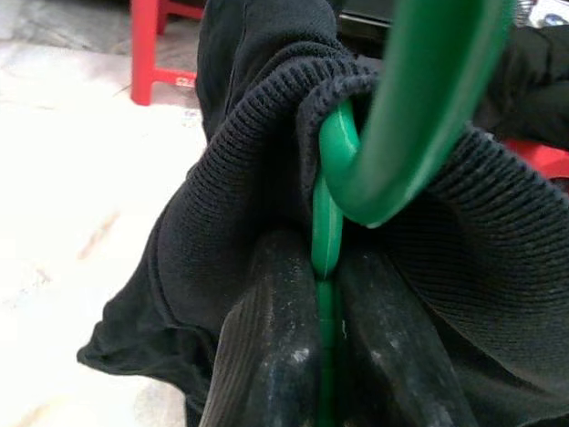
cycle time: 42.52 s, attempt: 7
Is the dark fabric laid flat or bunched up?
bunched up
Camera distance of the point at (238, 204)?
Roughly 8.3 centimeters.
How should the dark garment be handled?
grip gently, avoid snagging the knit
How far back from the surface at (284, 113) is the surface at (78, 178) along the optical axis?
Roughly 84.4 centimeters.
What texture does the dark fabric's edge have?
ribbed knit
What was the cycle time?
42.52 s
i need the depth for the surface at (277, 105)
Roughly 6.9 centimeters.
